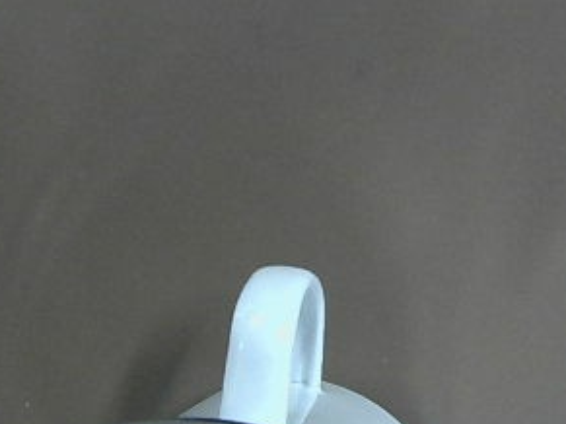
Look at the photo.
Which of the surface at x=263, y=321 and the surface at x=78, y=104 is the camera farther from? The surface at x=78, y=104.
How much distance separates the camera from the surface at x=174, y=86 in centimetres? 28.1 centimetres.
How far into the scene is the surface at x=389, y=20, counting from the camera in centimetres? 26.8 centimetres.
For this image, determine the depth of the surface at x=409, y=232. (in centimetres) 26.6 centimetres.
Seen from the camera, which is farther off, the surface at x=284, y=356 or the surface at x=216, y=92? The surface at x=216, y=92.
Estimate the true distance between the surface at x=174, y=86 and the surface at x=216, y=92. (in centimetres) 1.3 centimetres.
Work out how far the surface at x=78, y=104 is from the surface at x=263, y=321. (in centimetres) 11.7 centimetres.
